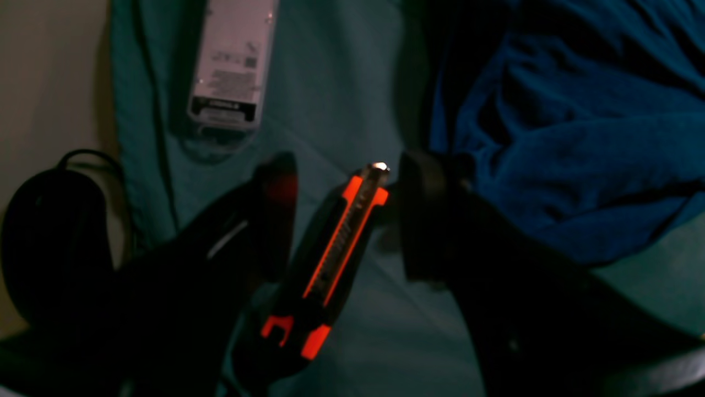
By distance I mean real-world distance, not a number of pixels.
From the spot at <591, 251> to the spot at <444, 293> it is 12 cm.
Relative to the camera, the spot at <387, 100> sits at a depth of 24 cm.
Of the two, the spot at <282, 344> and the spot at <606, 253>, the one nearest the camera is the spot at <282, 344>.
From the look of it, the spot at <390, 113> is 24 cm from the camera.
From the lens, the orange knife located at <330, 247> is about 20 cm away.
The depth of the spot at <591, 251> is 23 cm.
